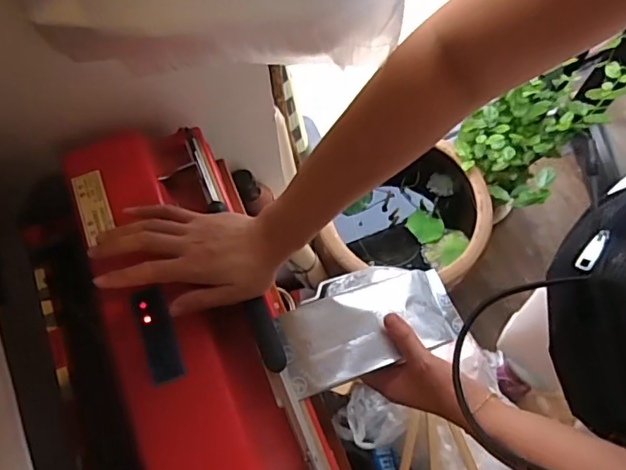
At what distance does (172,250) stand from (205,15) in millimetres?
190

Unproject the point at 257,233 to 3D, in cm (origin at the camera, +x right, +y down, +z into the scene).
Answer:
(-4.8, -0.1, 46.6)

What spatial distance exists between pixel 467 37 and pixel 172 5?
0.704 ft

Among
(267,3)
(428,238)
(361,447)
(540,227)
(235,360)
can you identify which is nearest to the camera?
(267,3)

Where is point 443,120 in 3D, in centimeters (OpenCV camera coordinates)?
(9.6, -8.5, 40.0)

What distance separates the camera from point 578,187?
4.758 ft

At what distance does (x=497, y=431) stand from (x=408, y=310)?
0.133m

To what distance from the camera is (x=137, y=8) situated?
39.6 centimetres

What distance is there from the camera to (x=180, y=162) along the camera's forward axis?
1.885ft

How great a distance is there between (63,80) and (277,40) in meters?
0.203

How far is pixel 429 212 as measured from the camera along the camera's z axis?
117.2 centimetres

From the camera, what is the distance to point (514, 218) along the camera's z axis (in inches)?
55.18

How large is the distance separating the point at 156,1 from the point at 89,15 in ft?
0.174

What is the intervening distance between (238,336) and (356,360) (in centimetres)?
11.0

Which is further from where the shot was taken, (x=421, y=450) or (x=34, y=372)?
(x=421, y=450)

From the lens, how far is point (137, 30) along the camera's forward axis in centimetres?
40.7

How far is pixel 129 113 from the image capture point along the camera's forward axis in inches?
21.30

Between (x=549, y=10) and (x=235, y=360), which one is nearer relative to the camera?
(x=549, y=10)

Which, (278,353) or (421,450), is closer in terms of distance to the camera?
(278,353)

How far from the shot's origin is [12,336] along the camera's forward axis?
0.513m

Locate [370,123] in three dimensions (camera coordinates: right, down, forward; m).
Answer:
(0.043, -0.084, 0.406)

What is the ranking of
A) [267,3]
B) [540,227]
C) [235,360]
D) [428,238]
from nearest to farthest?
[267,3] < [235,360] < [428,238] < [540,227]

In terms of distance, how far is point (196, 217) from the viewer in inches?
19.18
